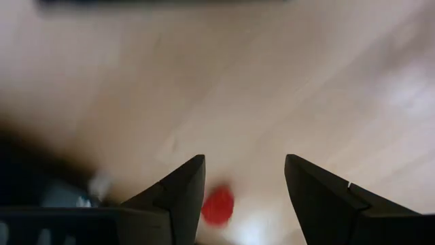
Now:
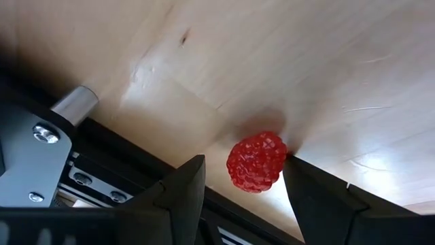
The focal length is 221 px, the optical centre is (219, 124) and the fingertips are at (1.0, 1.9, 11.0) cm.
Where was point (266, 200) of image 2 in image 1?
[222, 234]
